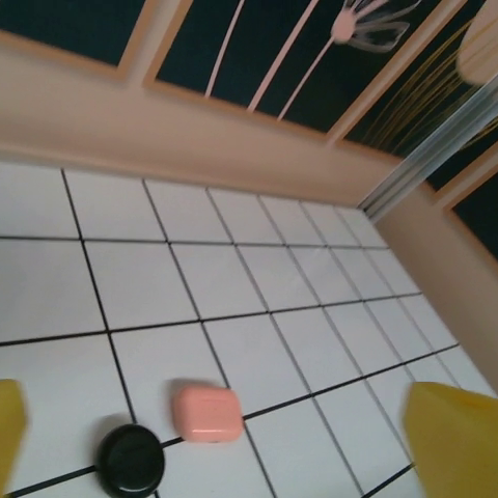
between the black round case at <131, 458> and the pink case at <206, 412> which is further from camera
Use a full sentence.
Depth comparison of the black round case at <131, 458> and the pink case at <206, 412>: the farther is the pink case.
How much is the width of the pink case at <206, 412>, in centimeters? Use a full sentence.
The width across the pink case at <206, 412> works out to 5.8 cm.
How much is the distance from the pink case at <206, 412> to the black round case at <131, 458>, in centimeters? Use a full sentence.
In the real scene, the pink case at <206, 412> and the black round case at <131, 458> are separated by 7.3 cm, point to point.
